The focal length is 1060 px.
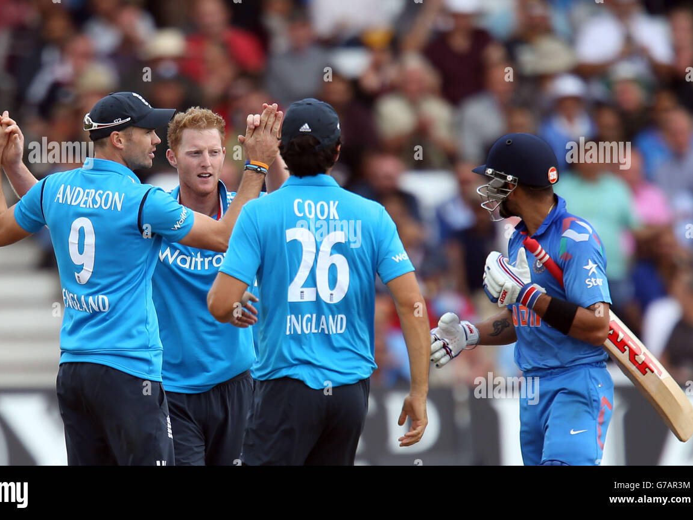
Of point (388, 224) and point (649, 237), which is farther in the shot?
point (649, 237)

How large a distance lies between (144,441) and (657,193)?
788cm

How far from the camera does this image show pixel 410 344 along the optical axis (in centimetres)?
509

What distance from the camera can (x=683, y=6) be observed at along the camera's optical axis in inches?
543

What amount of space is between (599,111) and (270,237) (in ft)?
25.4

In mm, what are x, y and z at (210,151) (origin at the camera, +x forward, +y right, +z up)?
(6124, -790, 631)

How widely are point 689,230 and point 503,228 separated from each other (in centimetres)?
203

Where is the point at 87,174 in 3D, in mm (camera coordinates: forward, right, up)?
(5358, -1314, 437)

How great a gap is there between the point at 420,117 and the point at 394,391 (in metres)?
4.01

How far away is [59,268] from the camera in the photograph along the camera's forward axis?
539 centimetres

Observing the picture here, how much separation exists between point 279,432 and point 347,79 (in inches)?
298

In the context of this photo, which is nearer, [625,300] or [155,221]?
[155,221]

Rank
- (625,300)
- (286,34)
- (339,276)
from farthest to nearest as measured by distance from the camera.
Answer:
(286,34) > (625,300) > (339,276)

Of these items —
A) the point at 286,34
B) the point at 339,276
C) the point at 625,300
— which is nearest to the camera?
the point at 339,276

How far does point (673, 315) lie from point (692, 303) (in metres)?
0.33

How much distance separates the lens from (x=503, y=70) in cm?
1221

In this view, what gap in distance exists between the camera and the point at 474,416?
9051mm

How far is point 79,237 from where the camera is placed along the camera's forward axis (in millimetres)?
5260

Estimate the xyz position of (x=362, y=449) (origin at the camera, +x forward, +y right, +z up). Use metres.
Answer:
(8.97, 0.14, -1.61)

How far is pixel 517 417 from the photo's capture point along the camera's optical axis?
903cm

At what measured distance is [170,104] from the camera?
10.9 m

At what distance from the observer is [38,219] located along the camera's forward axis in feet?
18.2

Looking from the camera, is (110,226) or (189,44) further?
(189,44)
